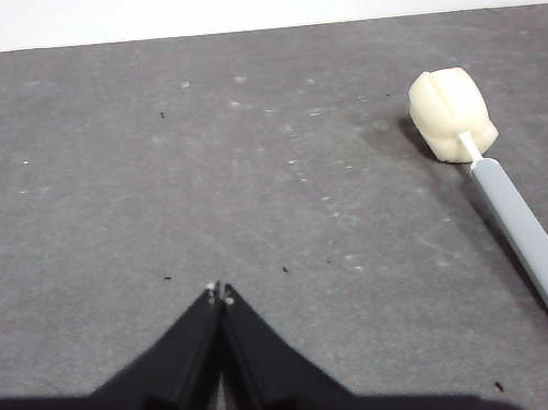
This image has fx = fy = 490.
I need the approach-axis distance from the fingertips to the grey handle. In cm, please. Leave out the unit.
13.5
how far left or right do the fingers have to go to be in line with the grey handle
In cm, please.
right by 17.9
